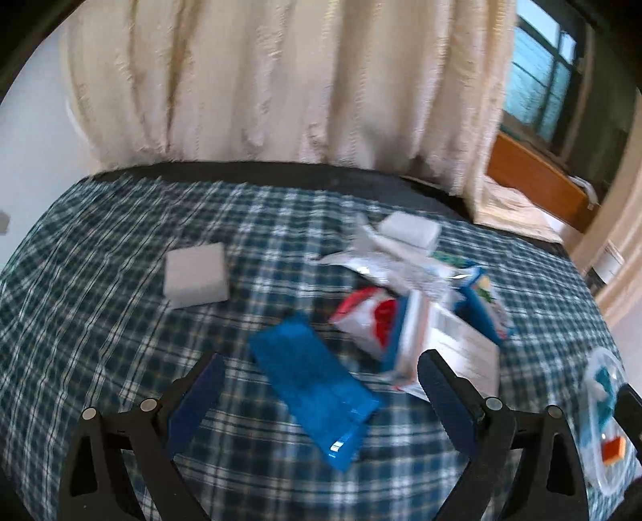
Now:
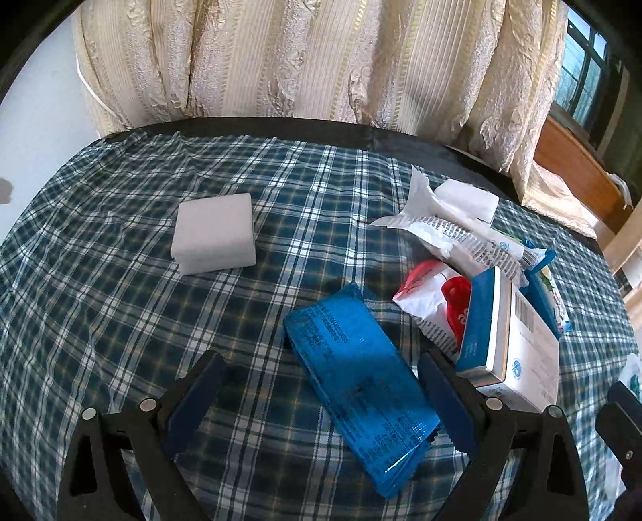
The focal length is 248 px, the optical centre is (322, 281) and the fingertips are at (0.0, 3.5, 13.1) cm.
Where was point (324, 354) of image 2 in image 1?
[281, 365]
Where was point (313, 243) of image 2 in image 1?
[273, 280]
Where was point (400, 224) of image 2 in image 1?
[340, 261]
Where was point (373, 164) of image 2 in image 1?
[327, 204]
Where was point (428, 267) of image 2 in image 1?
[365, 293]
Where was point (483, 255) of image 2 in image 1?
[413, 279]
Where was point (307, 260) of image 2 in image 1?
[267, 294]
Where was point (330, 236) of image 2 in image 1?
[287, 273]
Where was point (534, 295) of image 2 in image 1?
[472, 308]
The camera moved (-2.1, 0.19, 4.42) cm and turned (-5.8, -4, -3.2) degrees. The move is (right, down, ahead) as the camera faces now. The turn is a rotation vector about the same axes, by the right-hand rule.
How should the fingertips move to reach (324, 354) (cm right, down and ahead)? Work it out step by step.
Match in image 1: (281, 365)
Lens distortion: too large to triangulate
Depth by eye ~ 10.3 cm
Right of the camera = (x - centre x) * depth / focal length = (324 - 322) * 10.3 / 248 = 0.1 cm
Down from the camera = (y - centre y) * depth / focal length = (354 - 281) * 10.3 / 248 = 3.0 cm
From the fingertips = (right, down, depth) - fingertips = (0.1, 3.0, 10.3) - (0.0, 3.5, 13.1) = (0.1, -0.5, -2.8) cm
Is that point where the fingertips would close? maybe
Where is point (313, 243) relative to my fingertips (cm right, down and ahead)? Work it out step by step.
Match in image 1: (273, 280)
Lens distortion: small
Corrected for the turn = (273, 280) rotated by (5.8, 4, 3.2) degrees = (291, 253)
Disparity in x = 291 - 313 = -22 px
Pixels from centre = 291 - 322 = -31 px
Depth = (focal length * move right - pixels from centre * move ahead) / disparity = (248 * (-2.1) - (-31) * 4.42) / (-22) = (-520.8 - (-137.02)) / (-22) = -383.78 / (-22) = 17.4 cm
Right of the camera = (x - centre x) * depth / focal length = (313 - 322) * 17.4 / 248 = -0.6 cm
Down from the camera = (y - centre y) * depth / focal length = (243 - 281) * 17.4 / 248 = -2.7 cm
From the fingertips = (right, down, depth) - fingertips = (-0.6, -2.7, 17.4) - (0.0, 3.5, 13.1) = (-0.6, -6.2, 4.3) cm
Is that point where the fingertips would close? no
